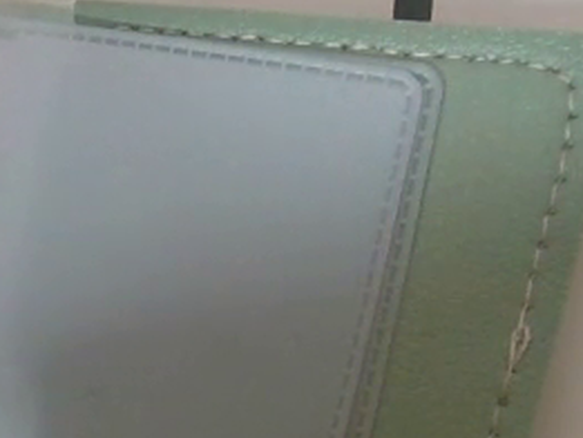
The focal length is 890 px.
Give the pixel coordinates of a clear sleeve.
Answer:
(141, 356)

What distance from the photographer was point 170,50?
0.324ft

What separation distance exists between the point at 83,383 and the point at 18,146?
29 mm

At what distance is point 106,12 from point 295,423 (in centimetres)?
5.4

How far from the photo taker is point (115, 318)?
9.6cm

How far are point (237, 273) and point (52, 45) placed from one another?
3.6 centimetres

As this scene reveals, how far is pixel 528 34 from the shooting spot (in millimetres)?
93

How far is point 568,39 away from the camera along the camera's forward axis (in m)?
0.09

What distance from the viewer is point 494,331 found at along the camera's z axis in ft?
0.28

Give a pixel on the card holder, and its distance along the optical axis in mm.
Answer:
(499,289), 85 mm

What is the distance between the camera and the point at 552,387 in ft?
0.29

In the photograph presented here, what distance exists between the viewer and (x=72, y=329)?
0.10 metres

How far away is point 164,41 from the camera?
0.10m

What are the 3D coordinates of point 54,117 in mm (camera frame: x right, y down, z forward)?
(-27, -12, 101)

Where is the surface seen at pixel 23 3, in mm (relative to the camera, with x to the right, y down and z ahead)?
(-34, -28, 113)

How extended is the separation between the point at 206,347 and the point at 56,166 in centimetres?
2.8
